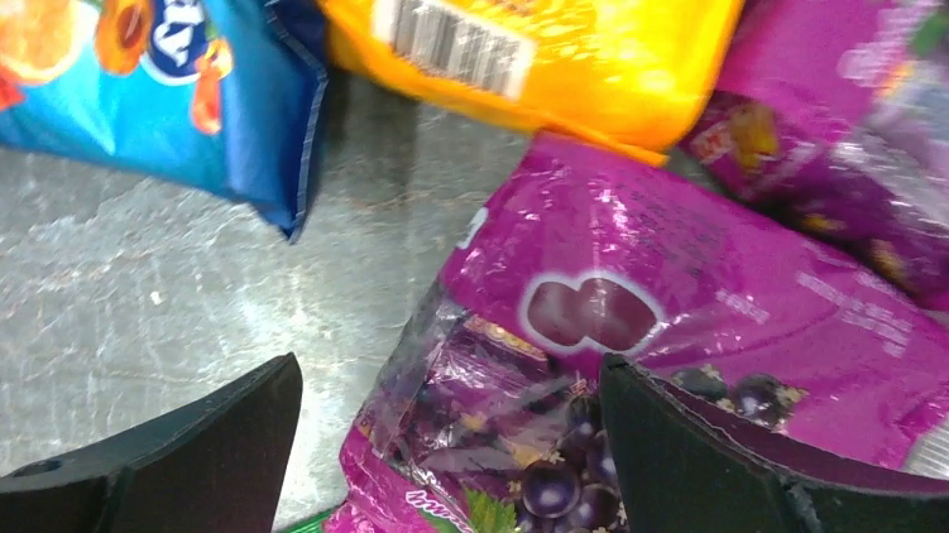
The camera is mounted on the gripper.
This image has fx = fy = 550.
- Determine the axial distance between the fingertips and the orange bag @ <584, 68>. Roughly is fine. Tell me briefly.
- 6 centimeters ahead.
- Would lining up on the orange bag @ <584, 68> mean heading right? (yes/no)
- Yes.
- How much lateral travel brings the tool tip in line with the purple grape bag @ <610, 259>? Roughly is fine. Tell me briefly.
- 4 centimeters to the right, roughly.
